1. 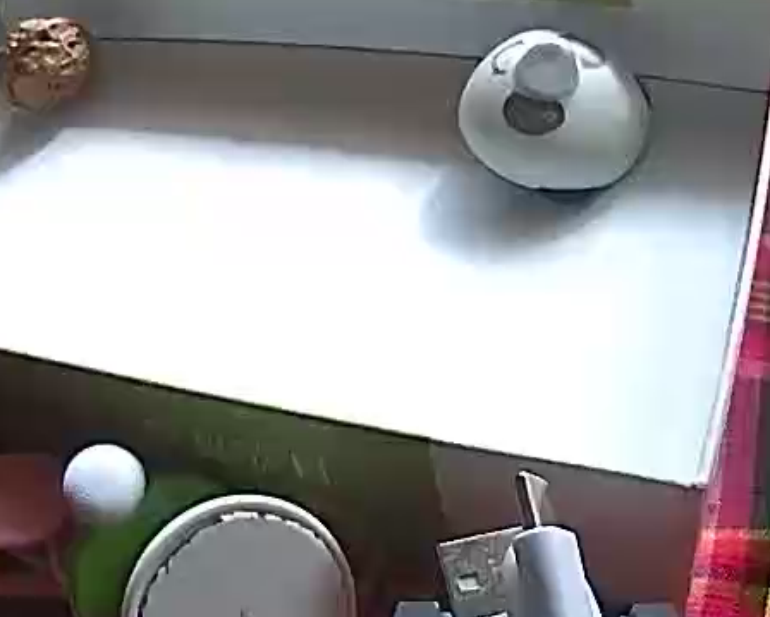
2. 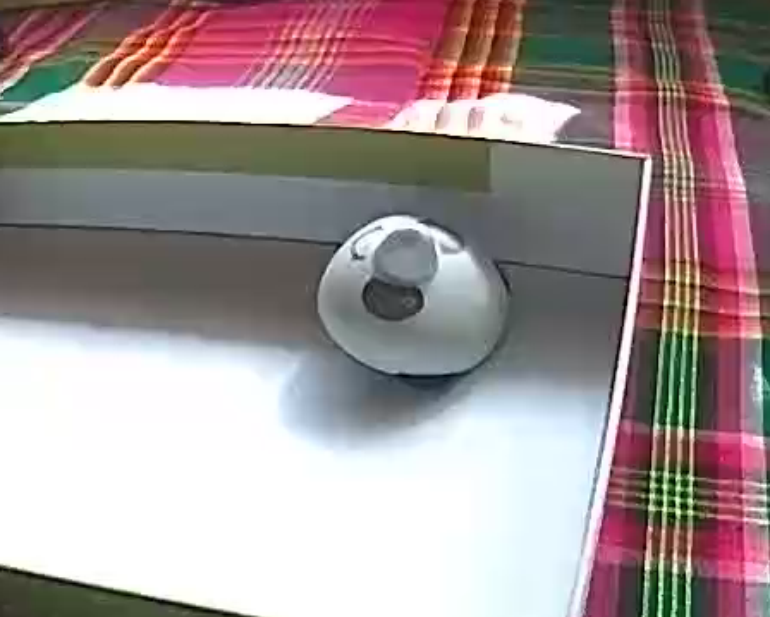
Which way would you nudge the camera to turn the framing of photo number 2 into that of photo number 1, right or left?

Left

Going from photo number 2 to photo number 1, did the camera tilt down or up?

Down

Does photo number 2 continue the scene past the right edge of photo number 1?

Yes

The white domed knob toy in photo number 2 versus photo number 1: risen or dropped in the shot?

Dropped

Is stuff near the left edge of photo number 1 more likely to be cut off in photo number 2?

Yes

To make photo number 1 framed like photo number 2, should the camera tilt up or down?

Up

